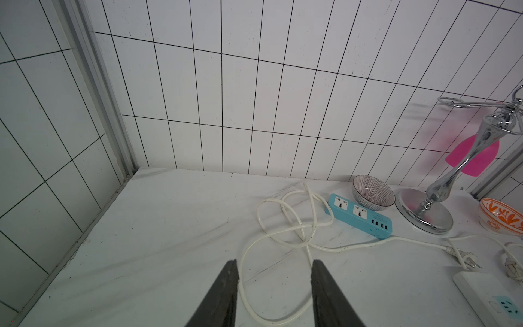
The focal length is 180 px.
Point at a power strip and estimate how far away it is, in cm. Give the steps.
Location: (365, 219)
Edge pixels: (355, 227), (364, 207)
Apparent size = √((364 − 355)² + (227 − 207)²) = 22 px
Physical size ≈ 5.3 cm
Distance from the camera = focal length × physical size / apparent size = 180 × 5.3 / 22 = 43.4 cm
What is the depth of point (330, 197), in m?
0.483
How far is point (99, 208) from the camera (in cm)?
42.1
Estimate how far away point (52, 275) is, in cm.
30.9
